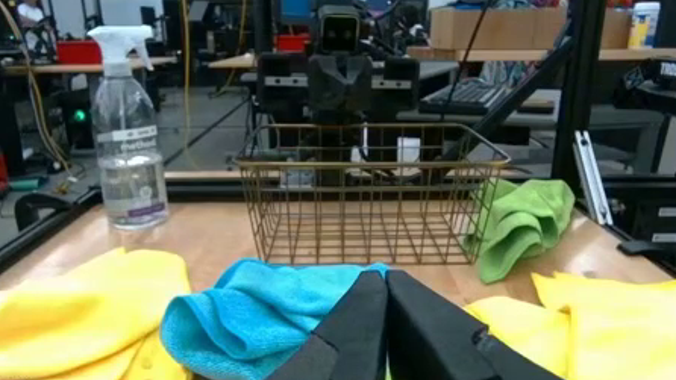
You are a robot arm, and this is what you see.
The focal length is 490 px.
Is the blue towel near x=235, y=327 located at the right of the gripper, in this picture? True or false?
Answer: False.
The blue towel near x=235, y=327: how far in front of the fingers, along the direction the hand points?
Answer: The blue towel near x=235, y=327 is 21.1 centimeters ahead.
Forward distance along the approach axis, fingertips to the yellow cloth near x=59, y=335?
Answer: 22.9 centimeters ahead.
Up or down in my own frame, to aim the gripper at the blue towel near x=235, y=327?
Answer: Go down.
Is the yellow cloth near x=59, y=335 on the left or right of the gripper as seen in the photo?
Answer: Left.
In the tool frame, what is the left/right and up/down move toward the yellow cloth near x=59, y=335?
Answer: It's 22.9 centimeters left and 16.2 centimeters down.
